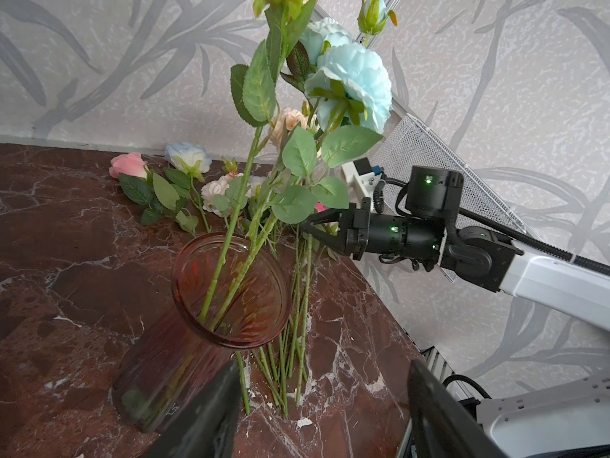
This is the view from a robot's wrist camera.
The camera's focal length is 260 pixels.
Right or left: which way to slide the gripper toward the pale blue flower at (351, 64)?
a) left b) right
b
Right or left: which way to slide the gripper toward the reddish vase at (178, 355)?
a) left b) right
a
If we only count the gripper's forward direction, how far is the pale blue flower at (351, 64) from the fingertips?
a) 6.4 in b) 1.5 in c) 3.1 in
a
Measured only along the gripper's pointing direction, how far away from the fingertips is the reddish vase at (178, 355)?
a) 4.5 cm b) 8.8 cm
b
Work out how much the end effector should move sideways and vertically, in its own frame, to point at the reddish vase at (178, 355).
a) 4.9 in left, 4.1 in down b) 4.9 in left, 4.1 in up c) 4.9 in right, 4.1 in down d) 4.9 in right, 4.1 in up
a
